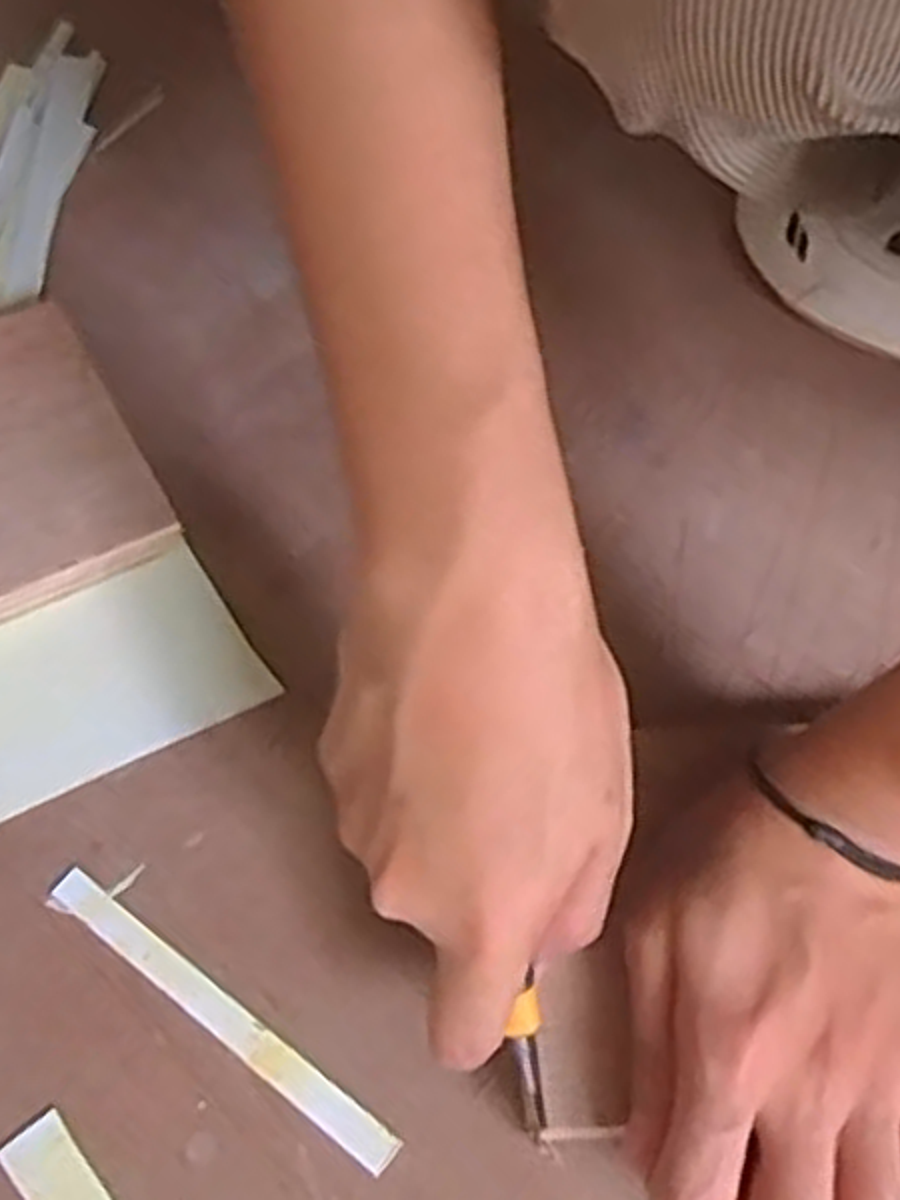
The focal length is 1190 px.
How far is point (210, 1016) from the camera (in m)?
0.354
